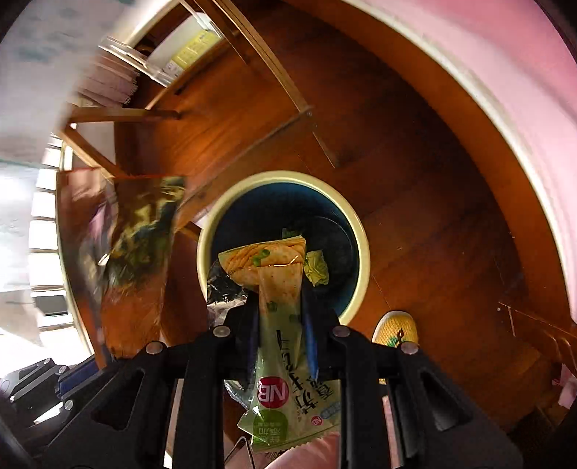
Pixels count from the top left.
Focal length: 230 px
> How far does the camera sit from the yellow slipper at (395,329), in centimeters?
42.3cm
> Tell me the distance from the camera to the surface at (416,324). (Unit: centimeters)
44.4cm
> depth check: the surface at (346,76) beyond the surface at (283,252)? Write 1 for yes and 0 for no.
1
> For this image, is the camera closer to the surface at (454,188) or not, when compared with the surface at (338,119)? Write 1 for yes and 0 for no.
1
